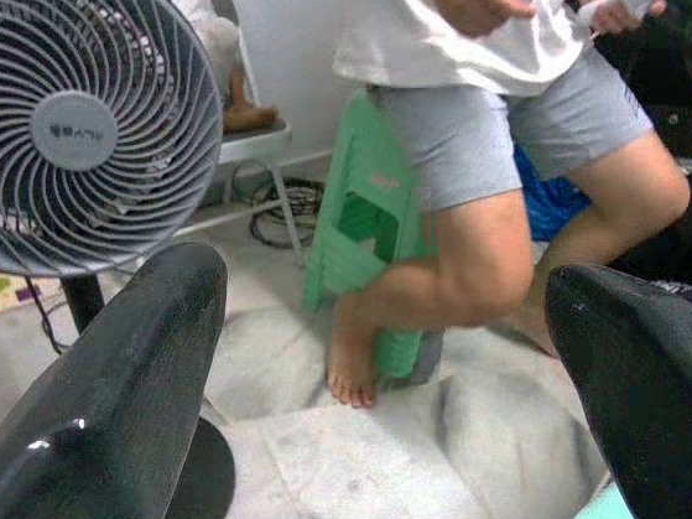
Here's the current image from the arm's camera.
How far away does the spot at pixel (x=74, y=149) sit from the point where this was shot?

Roughly 39.7cm from the viewpoint.

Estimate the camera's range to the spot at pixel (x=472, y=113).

69.9cm or so.

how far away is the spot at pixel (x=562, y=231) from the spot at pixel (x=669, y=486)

approx 94.9cm

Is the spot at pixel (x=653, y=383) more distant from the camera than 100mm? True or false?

False

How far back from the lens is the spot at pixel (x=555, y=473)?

Approximately 94.9cm.

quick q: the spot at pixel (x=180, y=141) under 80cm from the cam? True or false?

True

